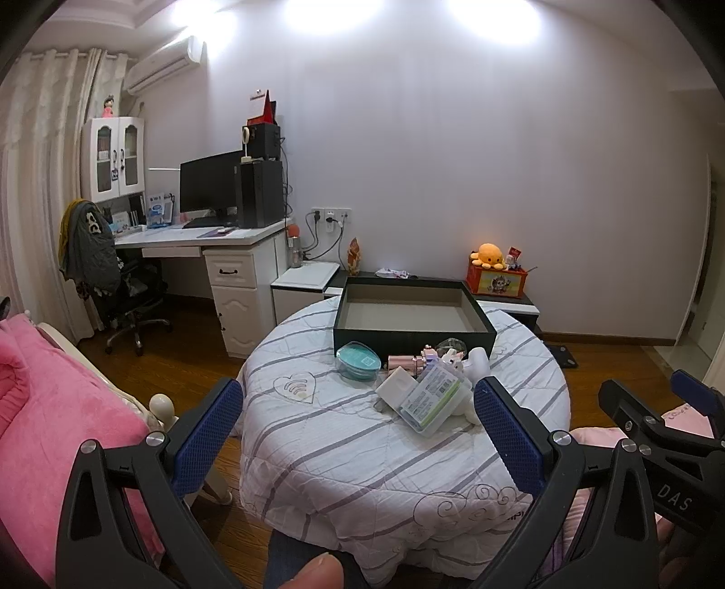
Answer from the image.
the pink metallic tube at column 403, row 362 depth: 40 cm
distance camera to the green label at column 432, row 399: 31 cm
the empty dark tray at column 357, row 308 range from camera: 63 cm
nearer to lens (the office chair at column 122, row 290 / the spot at column 528, row 99): the spot at column 528, row 99
greater camera distance (the white desk at column 205, row 243, the spot at column 557, row 269): the spot at column 557, row 269
camera-to-white adapter at column 395, row 385 distance: 36 cm
the pink metallic tube at column 403, row 362 / the white desk at column 205, row 243 distance: 126 cm
